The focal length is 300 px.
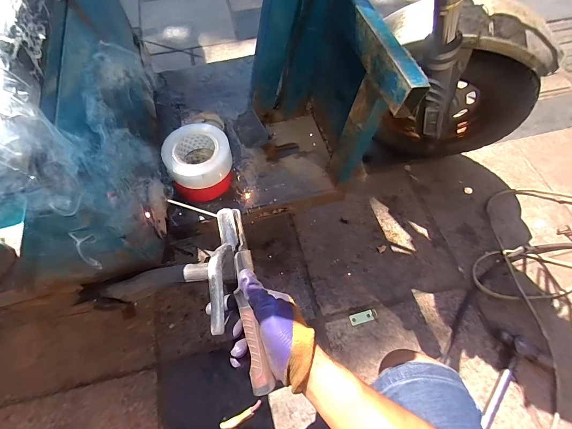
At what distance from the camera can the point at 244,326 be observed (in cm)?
39.6

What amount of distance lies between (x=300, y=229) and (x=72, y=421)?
2.352 ft

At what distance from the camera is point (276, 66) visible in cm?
62.7

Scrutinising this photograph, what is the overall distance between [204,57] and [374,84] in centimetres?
104.6

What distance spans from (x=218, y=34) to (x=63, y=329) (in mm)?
1249

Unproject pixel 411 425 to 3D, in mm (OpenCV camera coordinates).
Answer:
(137, 231, 333)

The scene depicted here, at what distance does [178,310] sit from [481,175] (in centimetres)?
102.0

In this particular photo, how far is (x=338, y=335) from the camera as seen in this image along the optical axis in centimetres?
77.3

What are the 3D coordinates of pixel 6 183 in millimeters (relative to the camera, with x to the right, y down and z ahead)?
(-235, -26, 256)

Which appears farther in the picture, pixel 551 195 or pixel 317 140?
pixel 551 195

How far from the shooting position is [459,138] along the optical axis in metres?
0.902

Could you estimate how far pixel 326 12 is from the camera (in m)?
0.549

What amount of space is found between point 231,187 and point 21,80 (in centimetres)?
39.0

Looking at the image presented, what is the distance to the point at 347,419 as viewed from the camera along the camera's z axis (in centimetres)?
34.2

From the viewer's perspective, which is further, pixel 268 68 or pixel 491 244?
pixel 491 244

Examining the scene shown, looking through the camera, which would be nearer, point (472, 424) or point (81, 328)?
point (472, 424)

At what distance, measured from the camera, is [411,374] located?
41.9 cm

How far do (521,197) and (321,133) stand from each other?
726mm

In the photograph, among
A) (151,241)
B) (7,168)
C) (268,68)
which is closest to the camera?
(7,168)

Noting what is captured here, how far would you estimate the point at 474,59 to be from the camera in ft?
2.337

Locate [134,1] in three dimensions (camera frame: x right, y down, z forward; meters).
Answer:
(-0.735, -1.028, 1.470)

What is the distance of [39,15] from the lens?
0.351m

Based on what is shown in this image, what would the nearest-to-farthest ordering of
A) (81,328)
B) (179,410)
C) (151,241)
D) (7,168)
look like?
(7,168) → (151,241) → (179,410) → (81,328)
